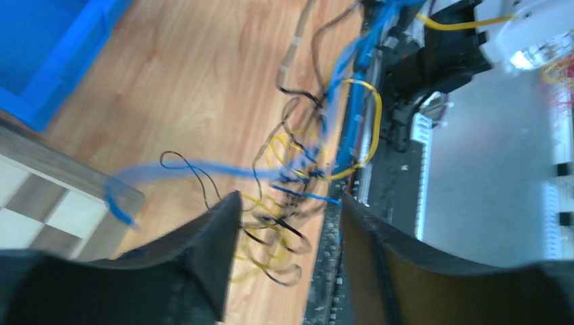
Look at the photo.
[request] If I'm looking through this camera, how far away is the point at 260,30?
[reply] approximately 15.0 inches
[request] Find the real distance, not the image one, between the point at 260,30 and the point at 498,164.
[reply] approximately 19.5 inches
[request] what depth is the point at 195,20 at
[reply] approximately 13.6 inches
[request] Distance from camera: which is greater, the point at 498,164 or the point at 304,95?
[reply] the point at 498,164
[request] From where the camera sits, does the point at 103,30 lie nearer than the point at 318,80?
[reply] yep
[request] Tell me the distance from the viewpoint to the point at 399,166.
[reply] approximately 17.2 inches
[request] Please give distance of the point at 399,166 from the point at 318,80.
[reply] approximately 6.9 inches
